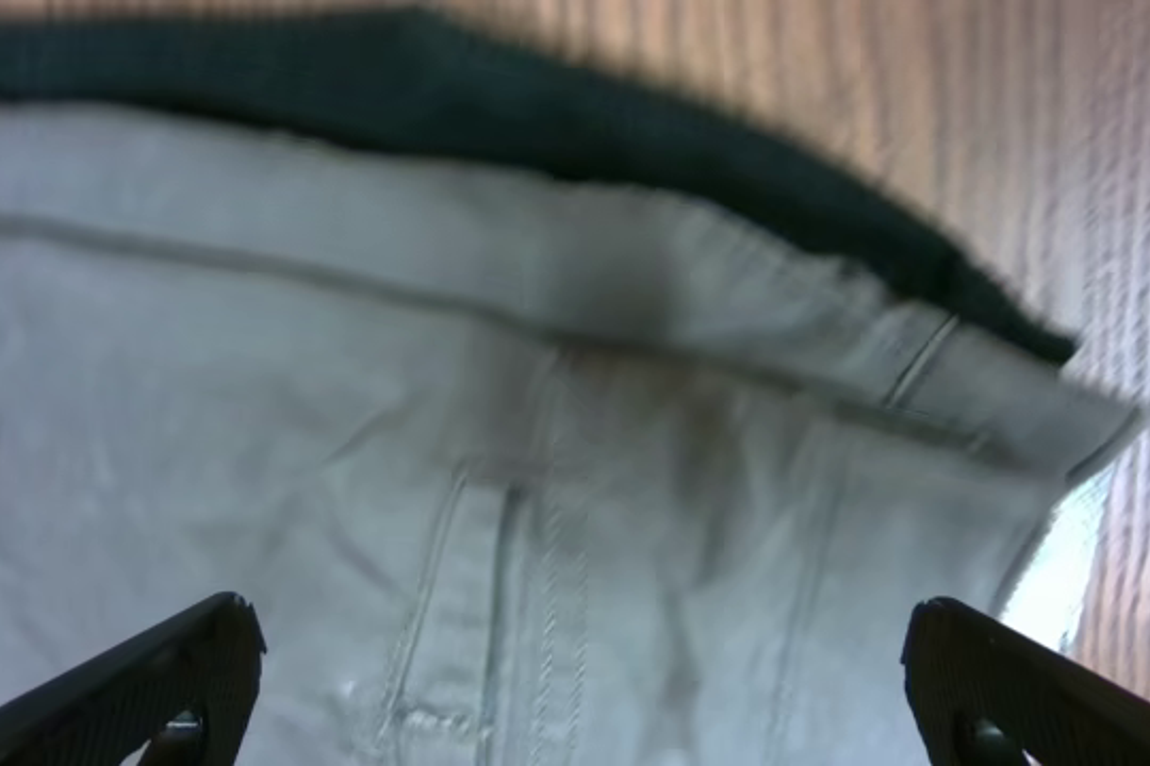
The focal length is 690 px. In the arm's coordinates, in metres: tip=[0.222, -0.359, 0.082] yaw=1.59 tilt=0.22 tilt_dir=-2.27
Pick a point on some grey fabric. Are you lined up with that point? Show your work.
Grey fabric: at (580, 460)
Where the gripper would land: (628, 462)
Error right in the picture ≈ -0.010 m
Error up in the picture ≈ -0.001 m
Picture right, in the arm's axes = (cos(yaw), sin(yaw)) = (cos(1.59), sin(1.59)) = (-0.019, 1.000)
Picture up, in the arm's axes = (-sin(yaw), cos(yaw)) = (-1.000, -0.019)
Move = error right × picture right + error up × picture up = -0.010 × (-0.019, 1.000) + (-0.001) × (-1.000, -0.019) = (0.001, -0.010) m
New position = tip + move = (0.222, -0.359) + (0.001, -0.010) = (0.223, -0.369) m
Length of the move = √(0.001² + (-0.010)²) = 0.010 m
Lined up (within 0.02 m)? 0.010 < 0.02, so yes
